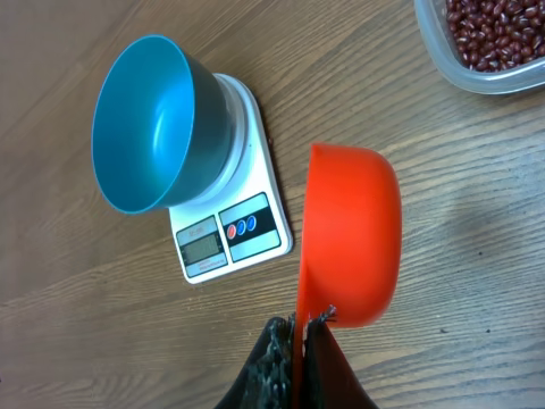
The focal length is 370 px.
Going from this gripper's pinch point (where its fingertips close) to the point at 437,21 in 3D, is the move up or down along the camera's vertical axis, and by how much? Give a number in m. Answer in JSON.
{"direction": "up", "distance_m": 0.149}

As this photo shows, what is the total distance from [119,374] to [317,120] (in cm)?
44.0

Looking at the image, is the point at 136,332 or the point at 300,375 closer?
the point at 300,375

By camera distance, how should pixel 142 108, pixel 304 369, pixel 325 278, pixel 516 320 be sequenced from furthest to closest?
pixel 142 108 → pixel 516 320 → pixel 325 278 → pixel 304 369

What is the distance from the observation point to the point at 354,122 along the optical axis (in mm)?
325

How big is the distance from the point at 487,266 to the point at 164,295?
375 millimetres

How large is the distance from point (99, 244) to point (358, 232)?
567mm

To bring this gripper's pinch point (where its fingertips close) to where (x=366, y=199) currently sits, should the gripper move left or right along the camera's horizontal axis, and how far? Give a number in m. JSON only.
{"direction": "right", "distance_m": 0.018}

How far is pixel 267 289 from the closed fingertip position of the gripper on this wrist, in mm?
286

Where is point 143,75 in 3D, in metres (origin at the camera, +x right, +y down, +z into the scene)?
(-0.133, -0.135, 0.397)

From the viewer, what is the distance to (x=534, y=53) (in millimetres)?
202

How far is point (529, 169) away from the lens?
238 mm

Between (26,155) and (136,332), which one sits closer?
(136,332)

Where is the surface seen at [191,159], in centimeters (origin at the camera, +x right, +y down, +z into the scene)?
(-6.6, -3.7, 31.3)

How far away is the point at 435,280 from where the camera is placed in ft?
0.895

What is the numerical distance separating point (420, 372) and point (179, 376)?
294 mm

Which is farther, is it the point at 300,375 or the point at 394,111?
the point at 394,111

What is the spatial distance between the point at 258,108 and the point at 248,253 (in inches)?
5.87

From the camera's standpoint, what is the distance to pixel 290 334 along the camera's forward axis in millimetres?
82

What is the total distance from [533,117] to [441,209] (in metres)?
0.089

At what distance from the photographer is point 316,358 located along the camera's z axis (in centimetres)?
7.0

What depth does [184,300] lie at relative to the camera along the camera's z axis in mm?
454

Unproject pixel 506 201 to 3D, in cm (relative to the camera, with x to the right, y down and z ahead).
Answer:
(16.6, -0.2, 24.5)

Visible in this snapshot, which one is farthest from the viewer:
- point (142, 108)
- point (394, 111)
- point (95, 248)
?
point (95, 248)

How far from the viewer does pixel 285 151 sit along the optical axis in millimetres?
373

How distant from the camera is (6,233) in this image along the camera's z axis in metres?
0.825

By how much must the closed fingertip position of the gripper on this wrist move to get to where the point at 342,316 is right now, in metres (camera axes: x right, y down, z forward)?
(0.012, -0.002, 0.009)
